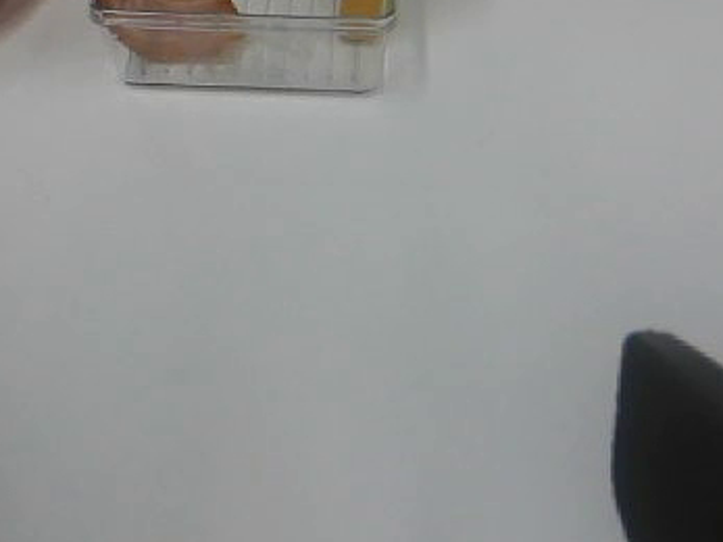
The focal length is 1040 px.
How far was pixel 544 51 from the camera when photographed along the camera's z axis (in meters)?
0.487

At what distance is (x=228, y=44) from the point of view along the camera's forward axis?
0.448 m

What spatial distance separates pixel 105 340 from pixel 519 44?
0.236 meters

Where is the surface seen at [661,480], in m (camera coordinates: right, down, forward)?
(0.031, 0.021, 0.114)

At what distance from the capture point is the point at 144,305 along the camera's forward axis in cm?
40.6

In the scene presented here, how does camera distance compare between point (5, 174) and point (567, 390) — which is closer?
point (567, 390)

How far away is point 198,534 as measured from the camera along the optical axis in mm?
358

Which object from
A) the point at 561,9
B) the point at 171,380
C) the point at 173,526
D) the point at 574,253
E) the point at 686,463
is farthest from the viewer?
the point at 561,9

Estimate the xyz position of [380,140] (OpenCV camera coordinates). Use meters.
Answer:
(0.008, -0.057, 0.455)

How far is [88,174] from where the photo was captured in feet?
1.443

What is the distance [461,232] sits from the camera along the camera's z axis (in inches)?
16.88

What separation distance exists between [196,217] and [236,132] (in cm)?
4.9

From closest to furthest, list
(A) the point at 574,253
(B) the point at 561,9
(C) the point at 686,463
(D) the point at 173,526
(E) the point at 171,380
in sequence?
(C) the point at 686,463 < (D) the point at 173,526 < (E) the point at 171,380 < (A) the point at 574,253 < (B) the point at 561,9

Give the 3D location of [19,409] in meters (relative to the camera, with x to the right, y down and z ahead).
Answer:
(-0.124, 0.050, 0.380)

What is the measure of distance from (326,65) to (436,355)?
14.4 centimetres

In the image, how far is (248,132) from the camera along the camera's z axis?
455 millimetres

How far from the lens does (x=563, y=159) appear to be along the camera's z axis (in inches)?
17.77

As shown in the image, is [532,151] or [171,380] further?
[532,151]

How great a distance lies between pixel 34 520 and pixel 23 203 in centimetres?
13.6

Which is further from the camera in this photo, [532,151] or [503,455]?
[532,151]

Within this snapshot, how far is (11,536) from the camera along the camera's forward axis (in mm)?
355

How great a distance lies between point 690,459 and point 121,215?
0.350m

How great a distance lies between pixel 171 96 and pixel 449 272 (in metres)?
0.152
